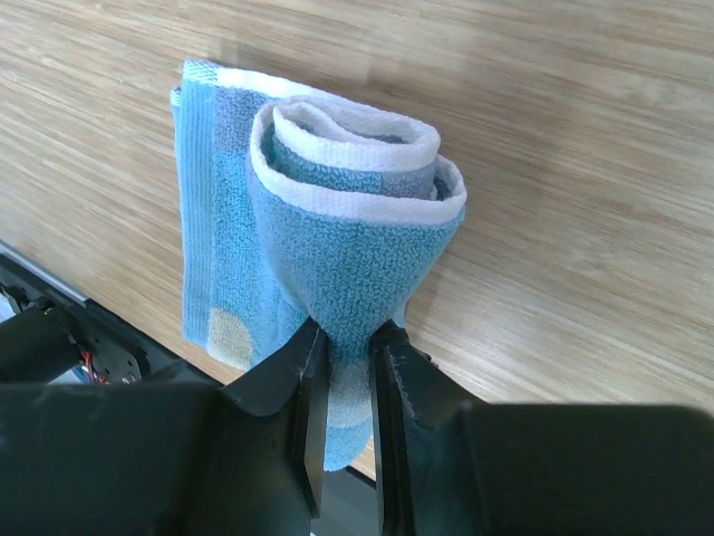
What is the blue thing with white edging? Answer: A terry cloth towel.
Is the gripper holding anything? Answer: Yes, its jaws are closed around some bunched-up fabric.
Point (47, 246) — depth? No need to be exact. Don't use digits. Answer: Thirty-four centimetres.
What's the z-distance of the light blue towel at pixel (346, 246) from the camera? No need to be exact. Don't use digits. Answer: Eleven centimetres.
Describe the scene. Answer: A black two-fingered gripper pinches a blue towel with white trim over a light wood-grain surface. The towel is folded and bunched where it is gripped. Some dark equipment with red wires is visible at the lower left.
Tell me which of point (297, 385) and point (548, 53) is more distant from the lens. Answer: Point (548, 53).
